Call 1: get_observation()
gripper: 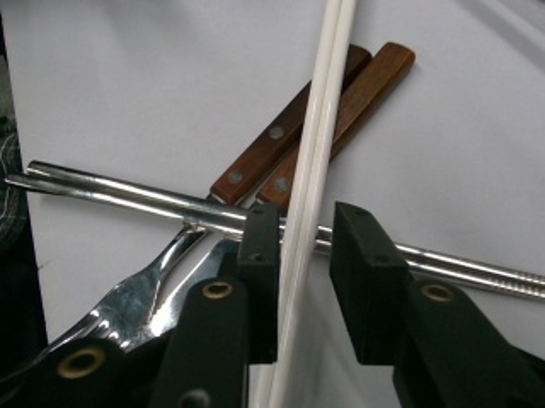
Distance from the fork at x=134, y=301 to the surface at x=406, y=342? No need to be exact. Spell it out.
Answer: Eleven centimetres.
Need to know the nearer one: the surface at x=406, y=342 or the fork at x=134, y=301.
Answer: The surface at x=406, y=342.
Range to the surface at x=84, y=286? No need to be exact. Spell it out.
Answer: Fifteen centimetres.
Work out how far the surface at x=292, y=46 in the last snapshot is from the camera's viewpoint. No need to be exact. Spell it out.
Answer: Nineteen centimetres.
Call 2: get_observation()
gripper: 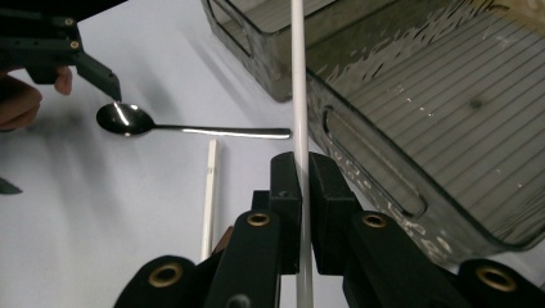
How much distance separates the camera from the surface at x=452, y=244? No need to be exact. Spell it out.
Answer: Fourteen centimetres.
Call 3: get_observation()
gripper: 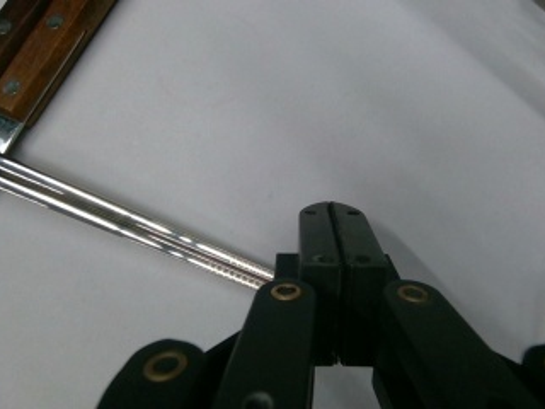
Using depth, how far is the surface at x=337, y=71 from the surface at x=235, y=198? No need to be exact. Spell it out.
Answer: Six centimetres.
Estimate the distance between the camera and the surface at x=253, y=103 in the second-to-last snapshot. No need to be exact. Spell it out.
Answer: Twenty-seven centimetres.
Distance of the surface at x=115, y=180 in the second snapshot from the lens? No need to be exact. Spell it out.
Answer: Twenty-five centimetres.
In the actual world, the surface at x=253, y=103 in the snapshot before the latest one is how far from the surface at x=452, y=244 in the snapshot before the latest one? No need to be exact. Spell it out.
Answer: Nineteen centimetres.
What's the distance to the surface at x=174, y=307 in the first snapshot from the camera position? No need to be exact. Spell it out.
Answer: Fourteen centimetres.
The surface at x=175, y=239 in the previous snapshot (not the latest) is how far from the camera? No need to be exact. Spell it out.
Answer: Twenty-one centimetres.
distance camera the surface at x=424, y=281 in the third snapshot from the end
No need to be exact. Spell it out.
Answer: Seven centimetres.
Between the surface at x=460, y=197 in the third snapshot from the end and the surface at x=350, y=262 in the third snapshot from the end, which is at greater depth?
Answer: The surface at x=460, y=197 in the third snapshot from the end.
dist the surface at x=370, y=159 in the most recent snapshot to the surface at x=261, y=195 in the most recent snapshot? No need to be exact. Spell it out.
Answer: Four centimetres.
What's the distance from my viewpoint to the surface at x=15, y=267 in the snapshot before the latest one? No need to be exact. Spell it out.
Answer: Twenty-two centimetres.
